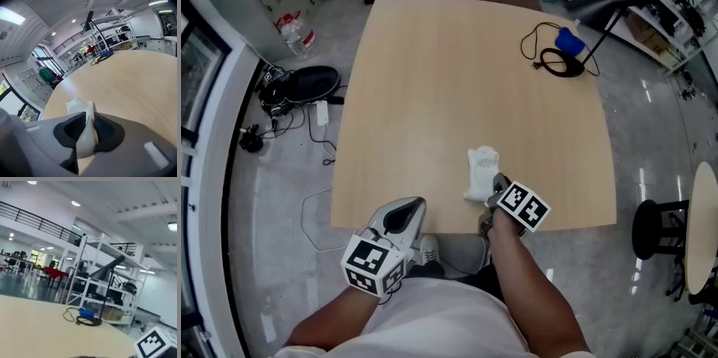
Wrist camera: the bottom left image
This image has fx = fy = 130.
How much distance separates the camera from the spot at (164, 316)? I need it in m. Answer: about 5.305 m
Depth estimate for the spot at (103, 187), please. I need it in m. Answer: about 2.398 m
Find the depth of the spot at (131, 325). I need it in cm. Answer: about 373.2 cm
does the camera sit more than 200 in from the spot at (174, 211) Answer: no
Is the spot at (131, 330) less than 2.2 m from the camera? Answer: no
